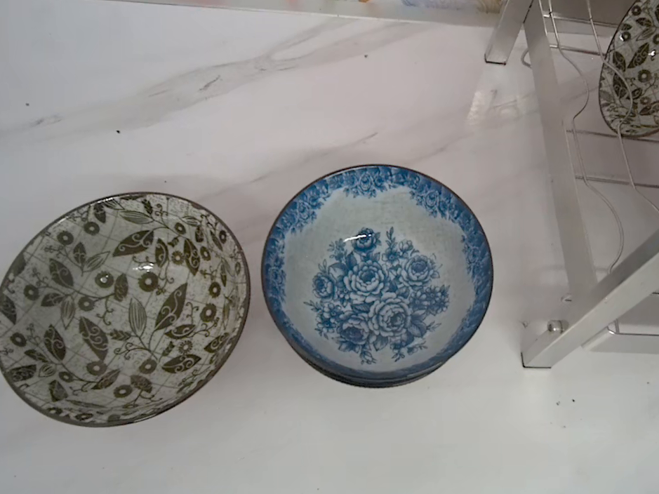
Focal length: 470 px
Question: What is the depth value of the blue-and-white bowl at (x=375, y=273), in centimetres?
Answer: Its depth is about 29 cm.

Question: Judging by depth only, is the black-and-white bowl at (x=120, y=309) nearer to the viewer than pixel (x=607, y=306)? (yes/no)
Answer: no

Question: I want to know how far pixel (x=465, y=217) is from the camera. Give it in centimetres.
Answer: Close to 25 cm.

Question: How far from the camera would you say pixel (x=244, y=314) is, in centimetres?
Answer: Its depth is about 25 cm.

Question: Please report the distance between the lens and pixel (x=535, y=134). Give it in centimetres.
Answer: 38 cm or so.

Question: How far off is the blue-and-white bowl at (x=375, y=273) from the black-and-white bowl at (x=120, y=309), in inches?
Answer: My estimate is 6 in.

